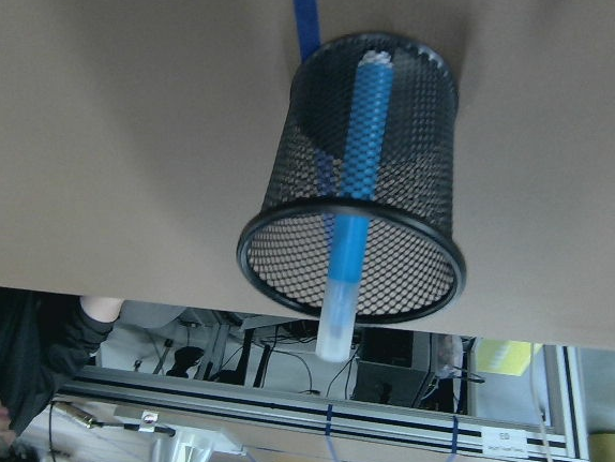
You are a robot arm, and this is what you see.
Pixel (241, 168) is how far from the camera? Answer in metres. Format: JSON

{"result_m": 0.311}

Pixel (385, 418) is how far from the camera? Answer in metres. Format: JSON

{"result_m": 1.015}

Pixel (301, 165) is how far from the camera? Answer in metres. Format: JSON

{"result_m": 0.192}

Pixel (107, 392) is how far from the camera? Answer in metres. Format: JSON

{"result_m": 1.113}

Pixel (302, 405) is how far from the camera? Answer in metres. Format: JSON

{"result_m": 1.049}

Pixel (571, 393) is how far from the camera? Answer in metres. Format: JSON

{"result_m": 1.010}

